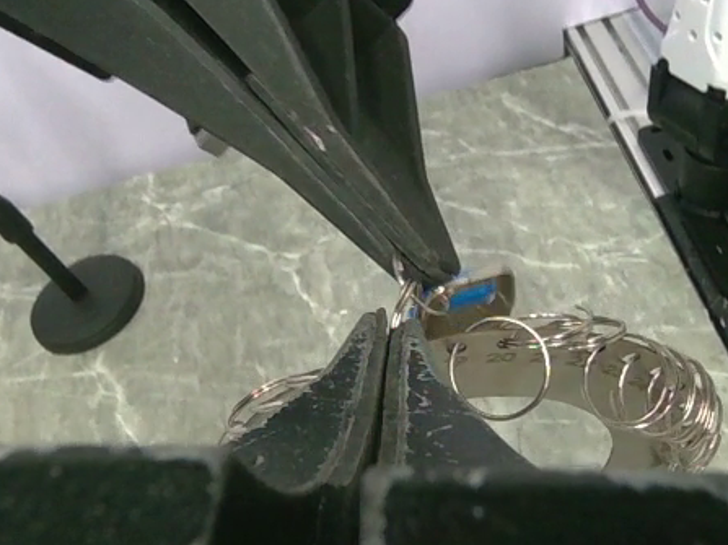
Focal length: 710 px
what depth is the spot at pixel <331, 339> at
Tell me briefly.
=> About 23.6 inches from the camera.
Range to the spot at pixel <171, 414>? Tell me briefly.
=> 23.6 inches or so.
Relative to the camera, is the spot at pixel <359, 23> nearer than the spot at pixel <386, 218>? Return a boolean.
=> False
